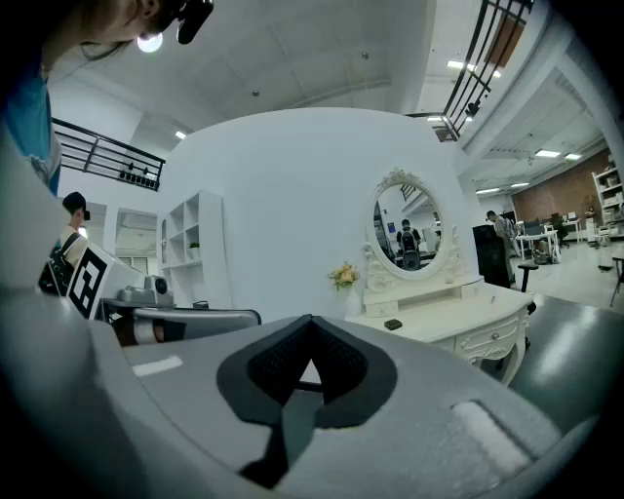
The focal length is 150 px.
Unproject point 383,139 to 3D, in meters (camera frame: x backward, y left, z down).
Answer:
(-0.870, -0.526, -0.770)

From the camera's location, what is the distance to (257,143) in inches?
48.52

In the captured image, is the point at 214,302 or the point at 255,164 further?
the point at 255,164

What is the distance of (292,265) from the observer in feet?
3.463

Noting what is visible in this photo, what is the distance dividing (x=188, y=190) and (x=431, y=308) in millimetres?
2690

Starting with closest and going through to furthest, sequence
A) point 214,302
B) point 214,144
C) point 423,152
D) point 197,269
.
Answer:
point 423,152, point 214,302, point 197,269, point 214,144

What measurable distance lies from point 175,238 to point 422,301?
2147mm

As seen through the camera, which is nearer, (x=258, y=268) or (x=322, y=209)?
(x=322, y=209)

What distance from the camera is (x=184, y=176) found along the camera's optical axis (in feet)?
5.409

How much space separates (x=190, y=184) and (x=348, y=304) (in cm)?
229.7

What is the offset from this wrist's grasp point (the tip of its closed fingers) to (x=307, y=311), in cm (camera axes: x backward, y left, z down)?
(-89.9, 1.9, 41.9)

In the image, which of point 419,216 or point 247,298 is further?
point 247,298

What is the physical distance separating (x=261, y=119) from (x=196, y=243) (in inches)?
56.44

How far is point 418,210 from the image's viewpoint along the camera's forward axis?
81.8 centimetres

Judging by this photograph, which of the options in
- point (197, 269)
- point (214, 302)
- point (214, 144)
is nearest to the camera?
point (214, 302)

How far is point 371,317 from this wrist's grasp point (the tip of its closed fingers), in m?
0.784

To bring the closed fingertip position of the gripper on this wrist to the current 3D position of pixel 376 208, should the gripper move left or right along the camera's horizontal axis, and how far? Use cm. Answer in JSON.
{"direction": "right", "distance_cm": 43.2}

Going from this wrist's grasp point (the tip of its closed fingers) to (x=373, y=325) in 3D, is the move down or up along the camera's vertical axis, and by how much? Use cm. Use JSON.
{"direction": "down", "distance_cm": 34.1}

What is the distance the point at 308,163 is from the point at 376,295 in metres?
1.054

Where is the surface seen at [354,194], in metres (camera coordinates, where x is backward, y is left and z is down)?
(-0.934, -0.289, -0.344)

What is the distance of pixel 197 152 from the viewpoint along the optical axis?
5.276ft

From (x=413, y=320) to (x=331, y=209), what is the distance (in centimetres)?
81.1

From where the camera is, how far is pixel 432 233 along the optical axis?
2.589 feet

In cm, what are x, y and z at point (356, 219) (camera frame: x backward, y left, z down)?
(-93.0, -29.5, -17.0)

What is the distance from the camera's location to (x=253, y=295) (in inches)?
45.38

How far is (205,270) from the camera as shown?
3.446 feet

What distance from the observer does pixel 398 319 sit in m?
0.636
